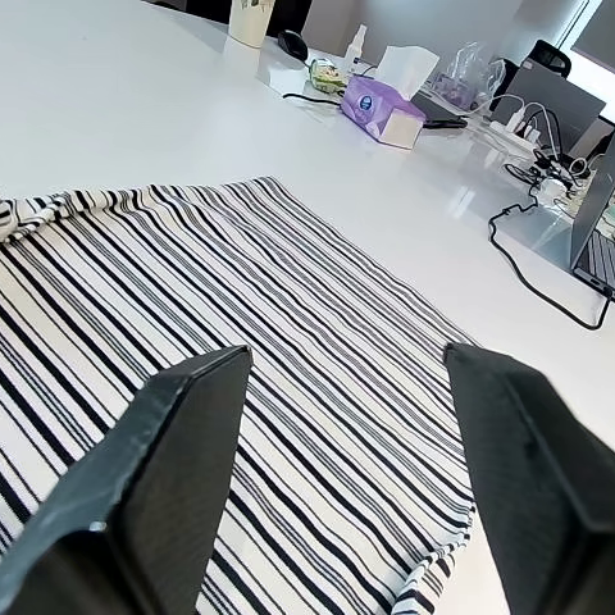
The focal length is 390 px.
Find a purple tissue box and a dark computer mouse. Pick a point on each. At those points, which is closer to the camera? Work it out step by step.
Purple tissue box: at (373, 103), depth ≈ 65.6 cm
Dark computer mouse: at (291, 41), depth ≈ 86.2 cm
Depths: 65.6 < 86.2
Closer: purple tissue box
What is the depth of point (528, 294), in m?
0.461
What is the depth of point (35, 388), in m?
0.168
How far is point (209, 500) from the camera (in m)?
0.077
